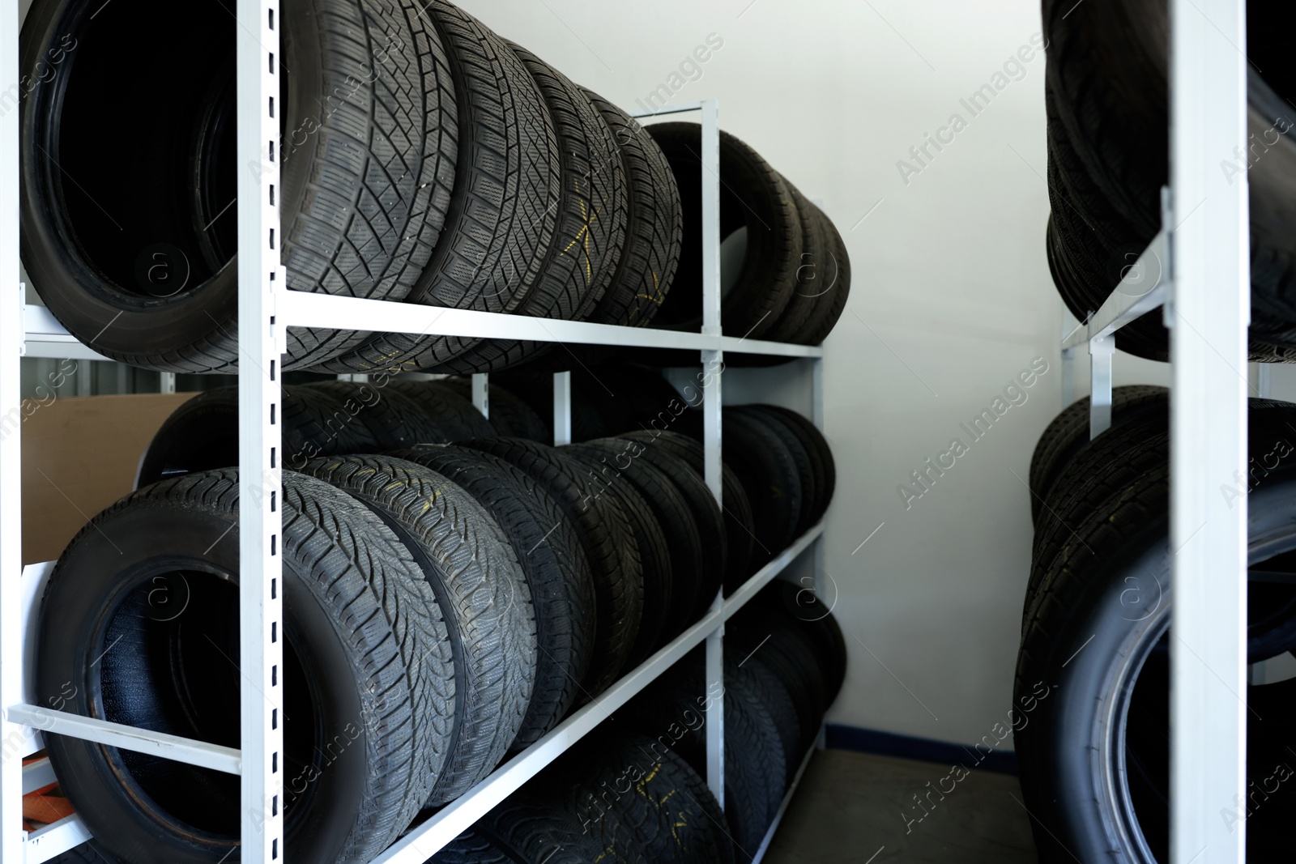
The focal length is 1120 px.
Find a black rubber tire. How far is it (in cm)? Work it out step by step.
Location: (463, 602)
Edge pixels: (401, 459), (507, 751)
Span in pixels = √((507 - 401)² + (751 - 459)²) = 311 px
Actual span ≈ 57.4 cm
Depth = focal length · actual span / span in pixels = 1120 · 57.4 / 311 = 206.7 cm
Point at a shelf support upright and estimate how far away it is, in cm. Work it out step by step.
Location: (713, 420)
Edge pixels: (713, 99), (723, 803)
Span in pixels = √((723 - 713)² + (803 - 99)²) = 704 px
Actual span ≈ 204.9 cm
Depth = focal length · actual span / span in pixels = 1120 · 204.9 / 704 = 326.0 cm
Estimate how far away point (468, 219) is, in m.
2.017
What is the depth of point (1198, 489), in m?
1.386
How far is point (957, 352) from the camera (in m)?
4.618
